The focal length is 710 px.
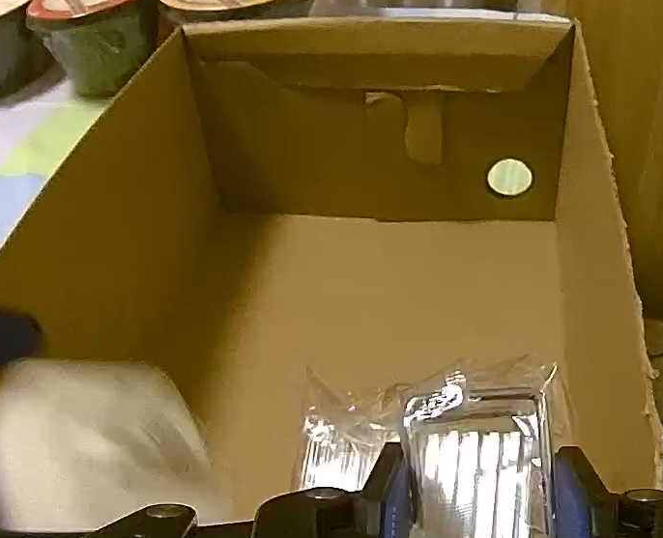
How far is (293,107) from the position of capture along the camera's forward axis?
15.48 inches

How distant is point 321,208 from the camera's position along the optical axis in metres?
0.436

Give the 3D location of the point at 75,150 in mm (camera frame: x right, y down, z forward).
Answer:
(-108, -49, 289)

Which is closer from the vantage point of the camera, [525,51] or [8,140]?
[525,51]

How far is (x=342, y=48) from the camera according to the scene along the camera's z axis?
36.3 cm

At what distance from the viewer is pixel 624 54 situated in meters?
0.643

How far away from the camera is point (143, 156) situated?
34.8 cm

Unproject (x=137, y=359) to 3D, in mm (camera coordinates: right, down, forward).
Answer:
(-95, 43, 345)

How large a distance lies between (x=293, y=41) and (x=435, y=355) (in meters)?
0.177

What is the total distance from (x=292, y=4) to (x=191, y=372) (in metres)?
0.282

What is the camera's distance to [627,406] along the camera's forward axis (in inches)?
7.17

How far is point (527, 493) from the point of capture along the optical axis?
126 millimetres

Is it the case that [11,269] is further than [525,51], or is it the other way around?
[525,51]

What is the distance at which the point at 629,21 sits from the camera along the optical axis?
2.033 ft

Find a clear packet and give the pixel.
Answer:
[485,472]

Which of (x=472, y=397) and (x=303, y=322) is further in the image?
(x=303, y=322)

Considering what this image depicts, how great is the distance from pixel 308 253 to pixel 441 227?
0.259 feet

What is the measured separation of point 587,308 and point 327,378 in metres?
0.134
